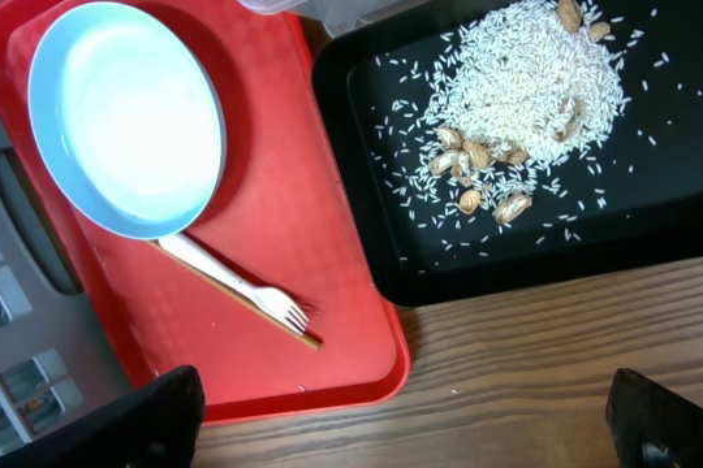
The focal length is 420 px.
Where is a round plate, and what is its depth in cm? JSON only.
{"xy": [126, 117], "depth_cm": 35.4}
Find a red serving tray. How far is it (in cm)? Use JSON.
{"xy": [274, 225], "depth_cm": 35.3}
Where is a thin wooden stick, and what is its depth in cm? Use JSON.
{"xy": [306, 338], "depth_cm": 37.1}
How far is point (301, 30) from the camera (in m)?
0.297
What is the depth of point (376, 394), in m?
0.362
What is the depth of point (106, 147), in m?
0.365
